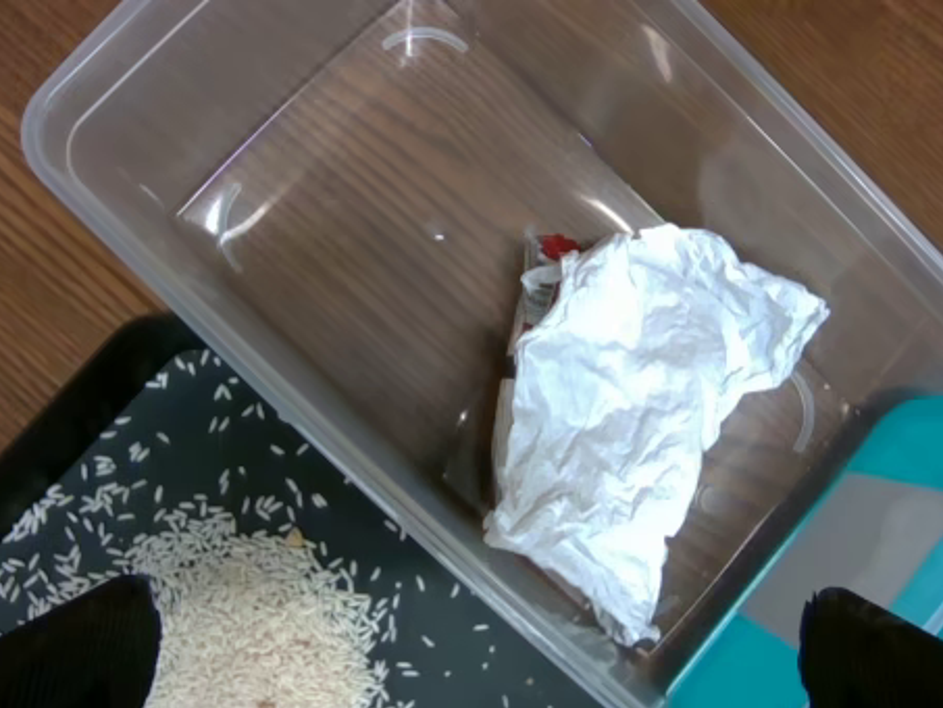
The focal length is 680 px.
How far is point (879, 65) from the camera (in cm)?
34.5
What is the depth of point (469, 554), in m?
0.208
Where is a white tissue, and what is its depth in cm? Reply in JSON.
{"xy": [677, 330], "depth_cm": 27.6}
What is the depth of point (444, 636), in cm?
29.4
